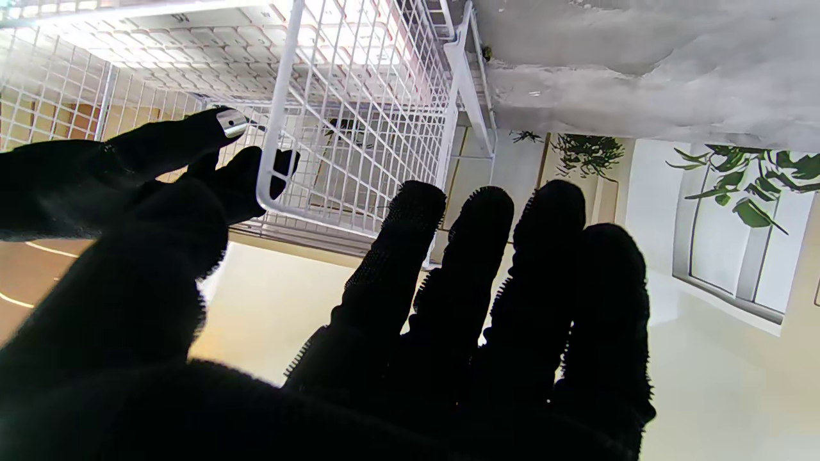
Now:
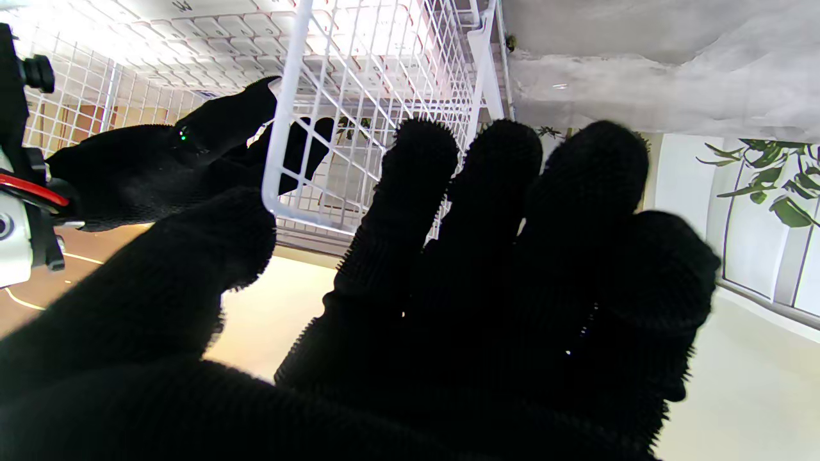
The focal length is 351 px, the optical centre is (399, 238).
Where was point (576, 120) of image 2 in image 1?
[554, 126]
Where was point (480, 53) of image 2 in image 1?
[455, 63]
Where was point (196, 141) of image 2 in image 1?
moved
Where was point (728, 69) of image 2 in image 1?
[684, 80]
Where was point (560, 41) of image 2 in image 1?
[532, 52]
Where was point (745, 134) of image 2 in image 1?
[710, 139]
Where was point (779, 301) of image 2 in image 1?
[741, 297]
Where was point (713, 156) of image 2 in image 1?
[682, 160]
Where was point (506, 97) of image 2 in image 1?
[485, 102]
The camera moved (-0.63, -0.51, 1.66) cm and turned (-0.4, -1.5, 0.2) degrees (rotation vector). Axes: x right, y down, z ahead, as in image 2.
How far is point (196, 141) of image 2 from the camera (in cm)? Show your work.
In image 1: it moved, so can't triangulate
Depth ≈ 17.8 cm
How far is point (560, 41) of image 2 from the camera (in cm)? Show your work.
In image 1: (532, 52)
Lens distortion: small
Corrected for the turn = (532, 52) rotated by (0.4, 1.5, -0.2) degrees = (542, 46)
Shift in x = 542 - 560 = -18 px
Pixels from centre = 542 - 399 = 143 px
Depth = (focal length * move right - pixels from centre * move ahead) / shift = (351 * (-0.63) - 143 * 1.66) / (-18) = (-221.13 - 237.38) / (-18) = -458.51 / (-18) = 25.5 cm
